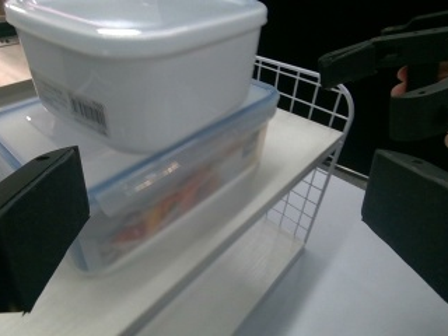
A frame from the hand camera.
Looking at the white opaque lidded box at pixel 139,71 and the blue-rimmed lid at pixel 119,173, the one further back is the blue-rimmed lid.
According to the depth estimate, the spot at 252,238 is 45 cm from the camera.
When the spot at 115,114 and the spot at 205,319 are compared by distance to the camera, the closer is the spot at 115,114.
